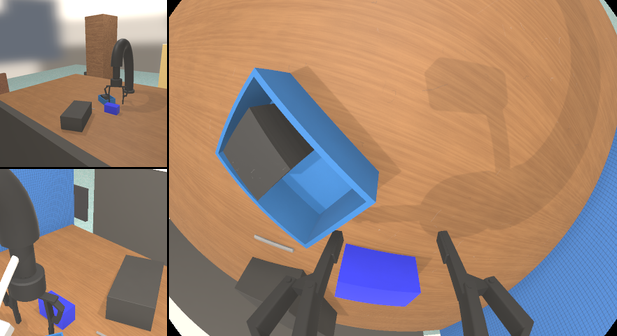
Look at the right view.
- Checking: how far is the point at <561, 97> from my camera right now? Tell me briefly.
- Close to 104 millimetres.
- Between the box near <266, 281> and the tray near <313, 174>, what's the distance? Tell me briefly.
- roughly 200 millimetres
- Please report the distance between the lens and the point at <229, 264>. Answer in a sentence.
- I'd say 217 millimetres.
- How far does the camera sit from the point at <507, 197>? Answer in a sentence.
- It's about 147 millimetres away.
